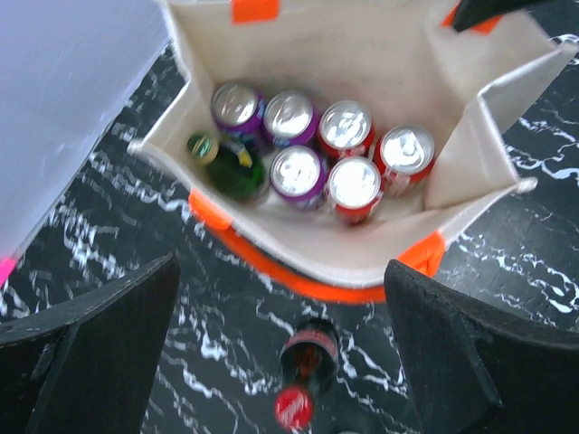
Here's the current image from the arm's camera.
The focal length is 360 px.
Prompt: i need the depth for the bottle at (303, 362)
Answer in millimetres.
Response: 313 millimetres

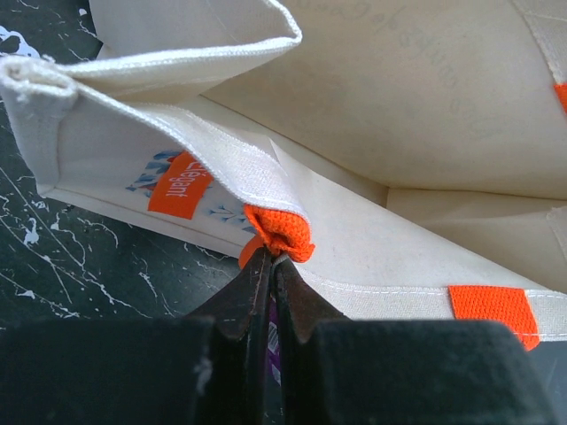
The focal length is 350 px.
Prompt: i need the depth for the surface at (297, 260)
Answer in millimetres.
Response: 128 millimetres

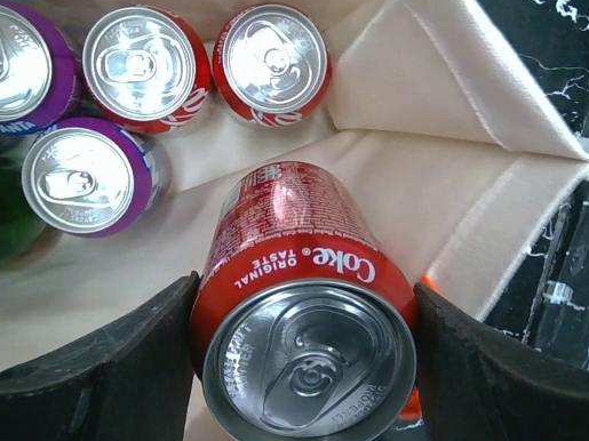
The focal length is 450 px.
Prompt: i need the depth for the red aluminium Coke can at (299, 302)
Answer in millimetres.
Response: 103 millimetres

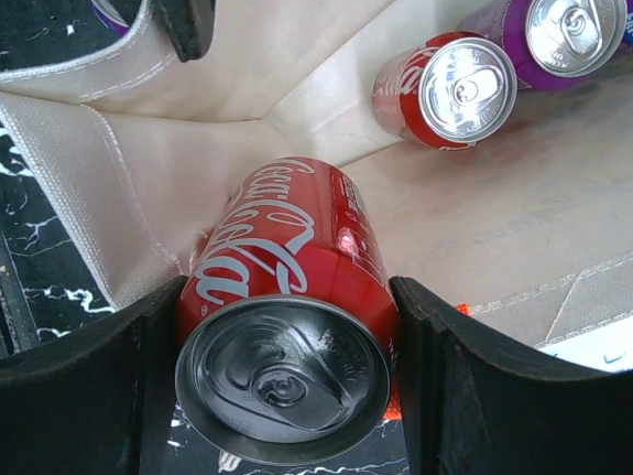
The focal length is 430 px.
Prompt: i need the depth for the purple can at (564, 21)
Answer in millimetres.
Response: 227 millimetres

